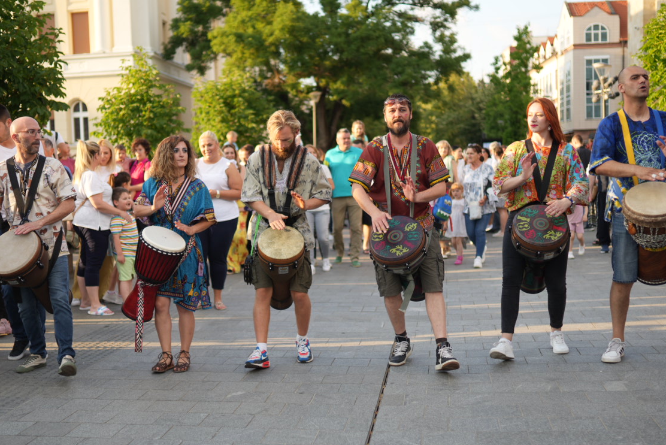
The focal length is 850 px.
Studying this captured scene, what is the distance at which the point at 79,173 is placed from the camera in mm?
9730

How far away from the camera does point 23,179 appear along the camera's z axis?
21.4ft

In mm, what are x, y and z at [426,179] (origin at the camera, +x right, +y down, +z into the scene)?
(692, -317, 6368)

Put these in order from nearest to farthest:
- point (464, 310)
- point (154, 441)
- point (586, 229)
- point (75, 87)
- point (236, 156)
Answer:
point (154, 441)
point (464, 310)
point (236, 156)
point (586, 229)
point (75, 87)

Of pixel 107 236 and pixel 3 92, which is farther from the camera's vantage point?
pixel 3 92

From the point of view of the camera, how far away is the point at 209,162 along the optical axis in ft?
32.6

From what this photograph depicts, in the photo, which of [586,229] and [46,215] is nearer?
[46,215]

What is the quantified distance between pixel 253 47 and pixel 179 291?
3362cm

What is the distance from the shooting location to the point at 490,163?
16330mm

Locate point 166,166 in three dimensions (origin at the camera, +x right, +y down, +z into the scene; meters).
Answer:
(-1.30, -0.44, 6.60)

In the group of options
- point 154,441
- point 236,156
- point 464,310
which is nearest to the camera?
point 154,441

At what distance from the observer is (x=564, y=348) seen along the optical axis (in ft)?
22.0

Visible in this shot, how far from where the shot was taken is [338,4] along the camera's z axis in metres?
39.6

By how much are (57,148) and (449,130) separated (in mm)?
67904

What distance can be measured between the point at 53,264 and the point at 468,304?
4.87 metres

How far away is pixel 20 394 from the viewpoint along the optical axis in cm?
588

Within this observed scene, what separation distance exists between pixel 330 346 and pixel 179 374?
1475 millimetres

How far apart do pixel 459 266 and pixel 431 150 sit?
7.77 metres

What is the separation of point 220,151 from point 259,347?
4278mm

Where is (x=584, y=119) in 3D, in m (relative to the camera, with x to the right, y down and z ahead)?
(22.33, -9.14, 76.57)

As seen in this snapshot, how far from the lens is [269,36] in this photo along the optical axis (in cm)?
3824

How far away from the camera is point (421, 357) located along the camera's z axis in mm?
6845

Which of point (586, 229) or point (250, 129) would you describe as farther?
point (250, 129)
